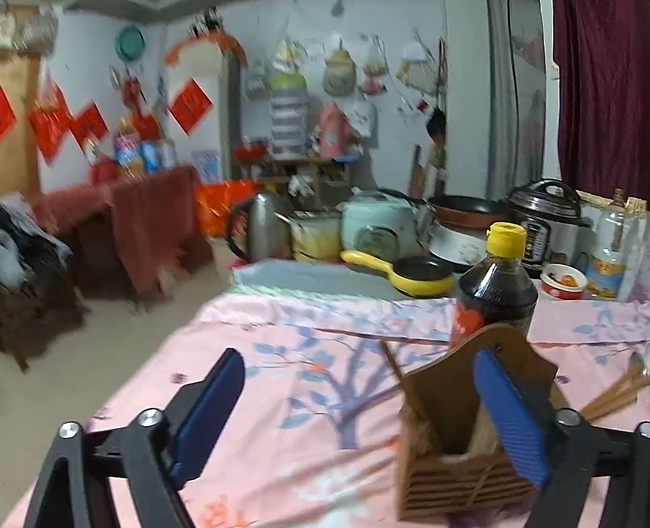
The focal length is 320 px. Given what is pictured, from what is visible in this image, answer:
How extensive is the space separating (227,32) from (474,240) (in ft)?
8.744

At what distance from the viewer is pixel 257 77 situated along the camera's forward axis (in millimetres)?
2238

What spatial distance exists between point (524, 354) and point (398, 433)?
0.642ft

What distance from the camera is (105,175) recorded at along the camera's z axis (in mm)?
1303

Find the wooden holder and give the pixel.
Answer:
[456, 452]

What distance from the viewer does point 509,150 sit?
188.0cm

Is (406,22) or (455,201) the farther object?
(406,22)

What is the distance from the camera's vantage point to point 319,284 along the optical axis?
29.87 inches

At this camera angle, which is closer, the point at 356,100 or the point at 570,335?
the point at 570,335

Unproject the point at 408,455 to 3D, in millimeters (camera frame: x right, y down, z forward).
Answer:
(58, 141, 201)

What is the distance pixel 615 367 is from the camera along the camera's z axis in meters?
0.361

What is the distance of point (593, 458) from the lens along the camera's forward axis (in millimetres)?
48

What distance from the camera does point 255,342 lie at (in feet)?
1.788

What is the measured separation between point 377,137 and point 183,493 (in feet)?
7.867

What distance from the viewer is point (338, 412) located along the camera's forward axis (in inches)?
15.21

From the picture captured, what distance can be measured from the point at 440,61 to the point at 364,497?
2504 millimetres

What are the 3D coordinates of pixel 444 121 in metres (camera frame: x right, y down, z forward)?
(0.838, -1.037, 2.046)

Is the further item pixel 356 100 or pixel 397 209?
pixel 356 100
